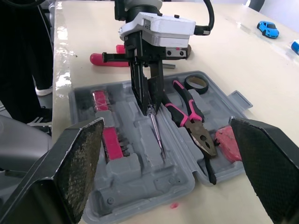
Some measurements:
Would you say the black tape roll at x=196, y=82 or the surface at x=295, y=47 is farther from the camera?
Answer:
the surface at x=295, y=47
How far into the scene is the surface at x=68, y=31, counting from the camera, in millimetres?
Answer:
approx. 461 millimetres
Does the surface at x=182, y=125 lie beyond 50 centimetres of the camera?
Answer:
no
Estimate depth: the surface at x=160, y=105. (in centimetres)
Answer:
approx. 27.3 centimetres
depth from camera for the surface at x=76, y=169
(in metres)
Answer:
approx. 0.066 metres
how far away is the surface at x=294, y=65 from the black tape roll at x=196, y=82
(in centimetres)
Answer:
approx. 30.8 centimetres
